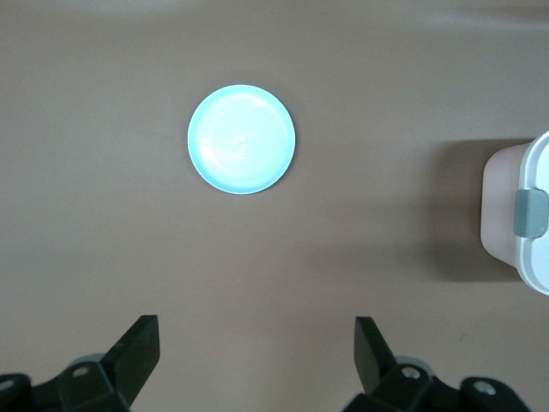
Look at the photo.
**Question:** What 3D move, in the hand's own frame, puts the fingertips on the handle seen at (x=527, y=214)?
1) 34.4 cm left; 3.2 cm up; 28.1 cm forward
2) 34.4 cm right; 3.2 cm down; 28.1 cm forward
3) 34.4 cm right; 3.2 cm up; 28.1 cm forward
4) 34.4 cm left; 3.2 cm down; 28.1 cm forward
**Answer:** 3) 34.4 cm right; 3.2 cm up; 28.1 cm forward

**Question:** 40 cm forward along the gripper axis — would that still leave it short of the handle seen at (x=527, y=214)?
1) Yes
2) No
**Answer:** 2) No

